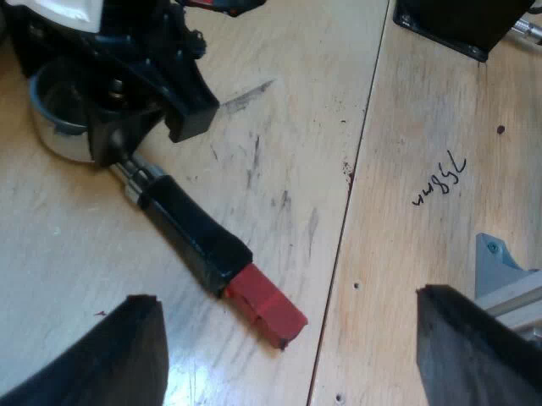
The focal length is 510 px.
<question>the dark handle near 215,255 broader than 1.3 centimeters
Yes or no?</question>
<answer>Yes.</answer>
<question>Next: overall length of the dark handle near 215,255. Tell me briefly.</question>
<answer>Maybe 7.1 centimeters.</answer>
